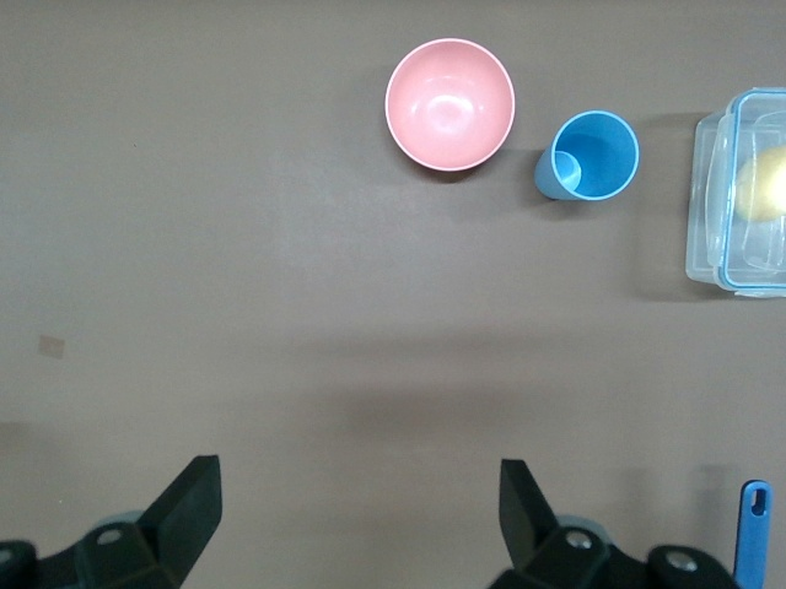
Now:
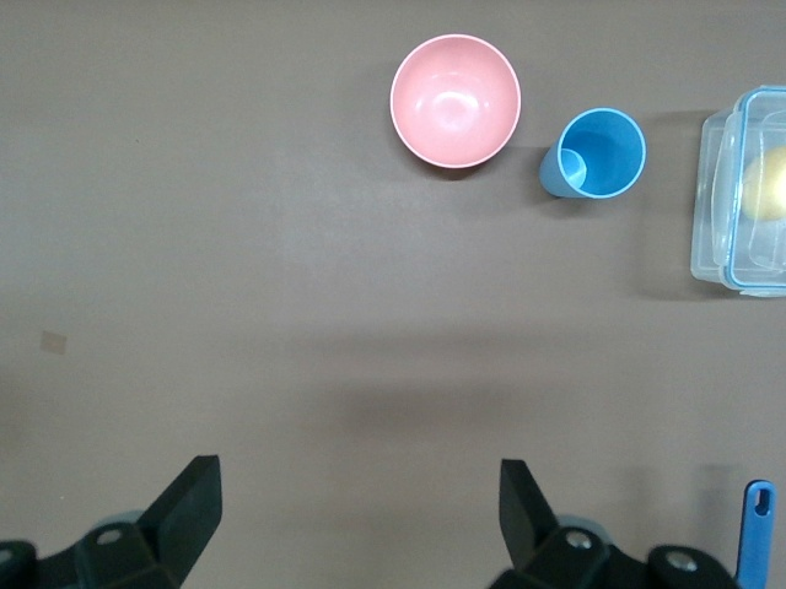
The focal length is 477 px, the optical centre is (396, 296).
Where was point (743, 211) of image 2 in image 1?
[737, 212]
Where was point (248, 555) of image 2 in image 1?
[246, 558]
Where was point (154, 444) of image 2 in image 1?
[151, 448]
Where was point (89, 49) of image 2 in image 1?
[86, 55]
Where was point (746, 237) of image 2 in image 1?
[739, 238]
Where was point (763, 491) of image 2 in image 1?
[759, 491]
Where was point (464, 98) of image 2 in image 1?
[459, 102]
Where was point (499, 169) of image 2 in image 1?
[494, 172]
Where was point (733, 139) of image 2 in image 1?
[726, 141]
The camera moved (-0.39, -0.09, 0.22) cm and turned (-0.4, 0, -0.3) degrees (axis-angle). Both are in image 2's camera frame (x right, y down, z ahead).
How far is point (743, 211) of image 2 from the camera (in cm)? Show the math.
Same point in image 1: (737, 212)
Lens distortion: small
Corrected for the turn = (737, 212) rotated by (0.4, 0, 0.3) degrees = (738, 210)
Disparity in x = 738 - 743 = -5 px, too small to triangulate
Depth ≈ 50.9 cm
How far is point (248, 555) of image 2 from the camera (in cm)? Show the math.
Same point in image 1: (246, 558)
Lens distortion: small
Corrected for the turn = (246, 558) rotated by (0.4, 0, 0.3) degrees = (245, 553)
Disparity in x = 245 - 248 = -3 px, too small to triangulate
Depth ≈ 58.7 cm
